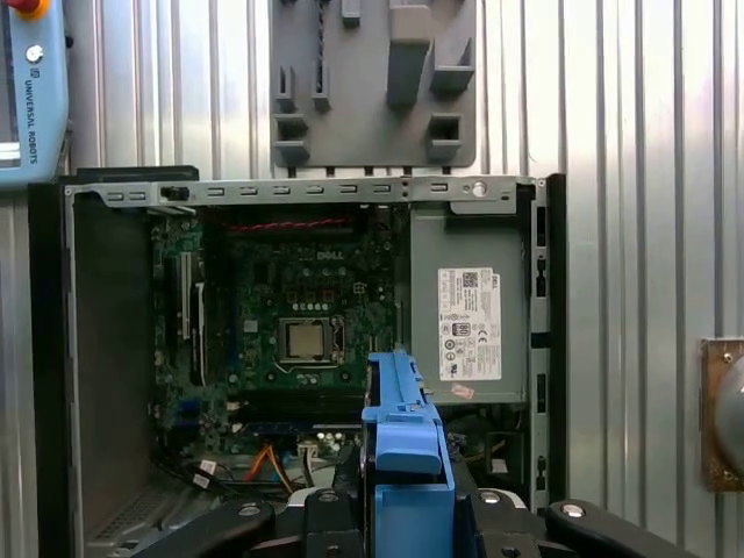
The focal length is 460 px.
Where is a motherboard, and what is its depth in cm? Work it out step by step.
Position in the image: (274, 308)
Opposite edges: (155, 332), (397, 328)
Size in pixels = √((397 - 155)² + (332 - 328)²) = 242 px
Physical size ≈ 24.5 cm
Depth = focal length · physical size / size in pixels = 460 · 24.5 / 242 = 46.6 cm
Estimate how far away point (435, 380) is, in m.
0.318
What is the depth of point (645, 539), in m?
0.094
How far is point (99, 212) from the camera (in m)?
0.357
